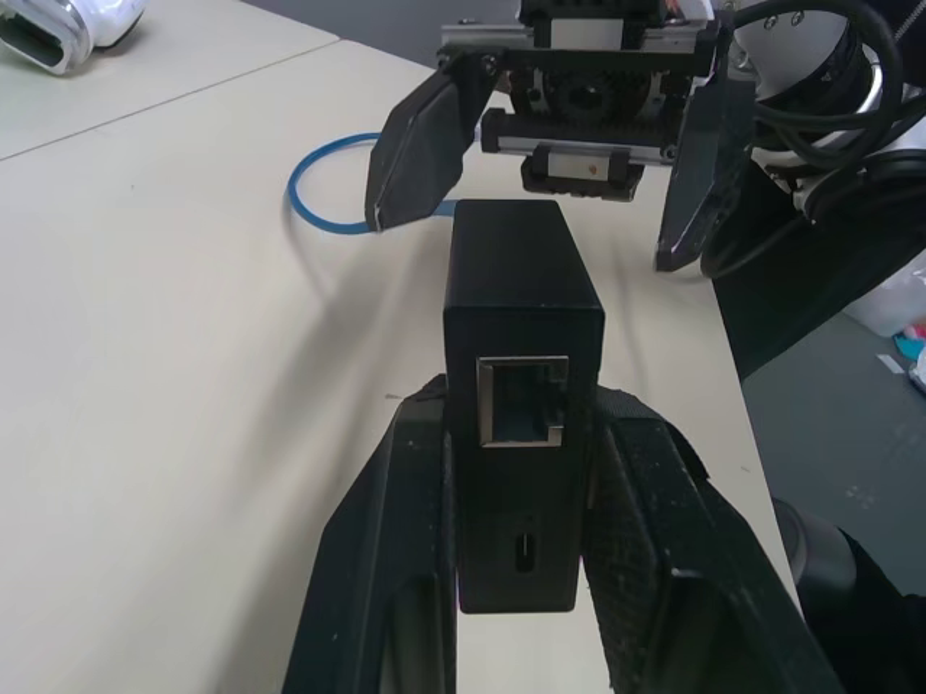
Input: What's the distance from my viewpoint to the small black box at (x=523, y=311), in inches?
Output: It's 2.8 in away.
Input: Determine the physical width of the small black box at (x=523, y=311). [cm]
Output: It's about 1.9 cm across.
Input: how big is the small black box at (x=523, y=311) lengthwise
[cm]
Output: I'd guess 7.3 cm.
